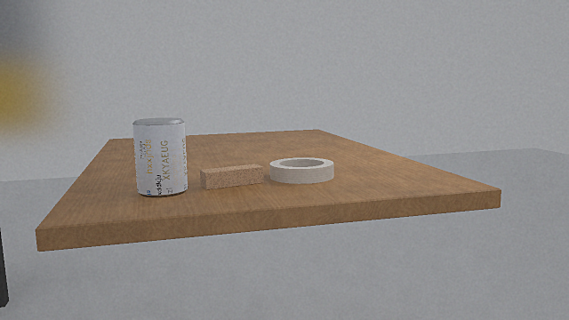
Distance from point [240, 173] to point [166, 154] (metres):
0.13
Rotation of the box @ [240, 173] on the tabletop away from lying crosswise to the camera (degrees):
26
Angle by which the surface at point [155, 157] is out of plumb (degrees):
0
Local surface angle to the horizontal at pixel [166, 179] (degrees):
90
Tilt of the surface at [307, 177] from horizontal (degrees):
90
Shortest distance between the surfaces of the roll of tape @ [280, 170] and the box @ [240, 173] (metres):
0.02
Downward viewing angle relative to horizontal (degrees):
10
